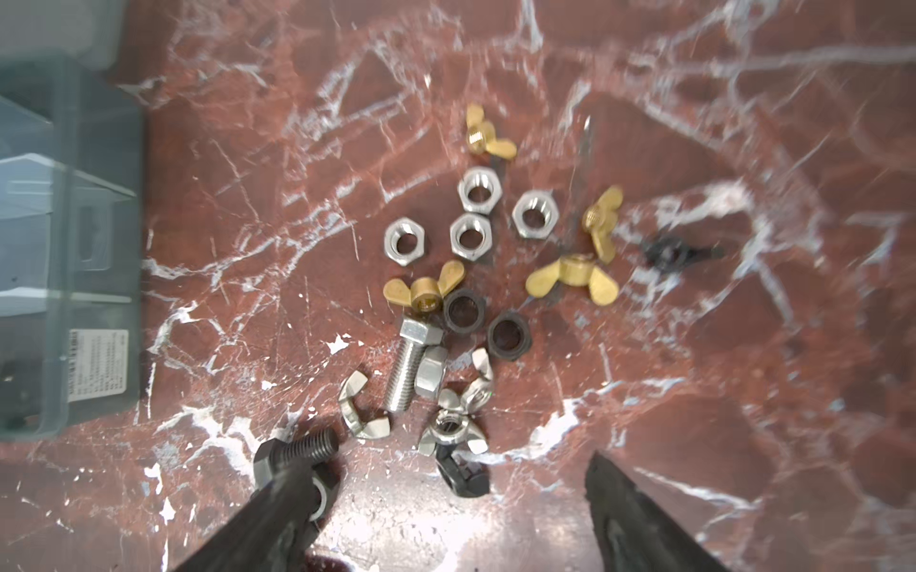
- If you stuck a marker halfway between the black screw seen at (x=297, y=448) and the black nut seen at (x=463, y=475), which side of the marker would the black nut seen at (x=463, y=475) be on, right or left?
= right
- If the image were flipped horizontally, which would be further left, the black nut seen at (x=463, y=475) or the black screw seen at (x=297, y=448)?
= the black nut
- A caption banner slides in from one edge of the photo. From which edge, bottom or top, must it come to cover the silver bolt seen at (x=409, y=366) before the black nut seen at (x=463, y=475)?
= top
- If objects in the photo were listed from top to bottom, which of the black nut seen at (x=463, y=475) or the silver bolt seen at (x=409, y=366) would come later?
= the black nut
